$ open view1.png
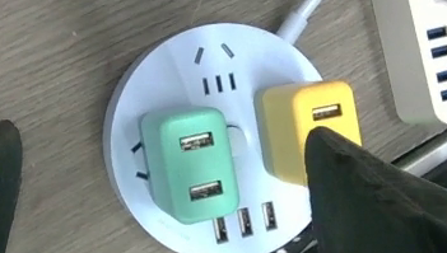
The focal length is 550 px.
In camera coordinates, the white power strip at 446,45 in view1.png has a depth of 28.1 cm.
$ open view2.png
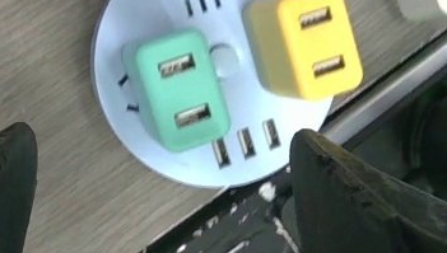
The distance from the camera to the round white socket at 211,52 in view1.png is 24.7 cm.
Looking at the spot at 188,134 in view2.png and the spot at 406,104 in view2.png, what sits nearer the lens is the spot at 188,134 in view2.png.
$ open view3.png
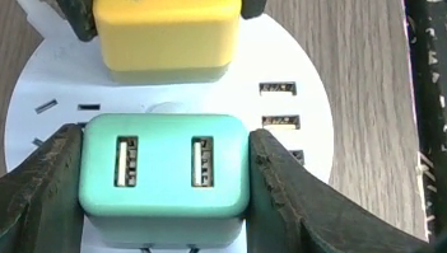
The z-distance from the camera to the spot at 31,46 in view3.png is 22.0 cm.
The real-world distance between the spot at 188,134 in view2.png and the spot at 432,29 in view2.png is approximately 16.7 cm.
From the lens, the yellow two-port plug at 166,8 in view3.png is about 14.1 cm away.
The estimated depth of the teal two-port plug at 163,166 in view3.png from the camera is 12.8 cm.
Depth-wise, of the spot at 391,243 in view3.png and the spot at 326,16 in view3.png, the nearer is the spot at 391,243 in view3.png.
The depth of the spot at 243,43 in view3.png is 18.4 cm.
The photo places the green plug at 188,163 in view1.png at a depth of 19.8 cm.
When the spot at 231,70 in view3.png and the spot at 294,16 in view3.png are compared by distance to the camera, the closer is the spot at 231,70 in view3.png.
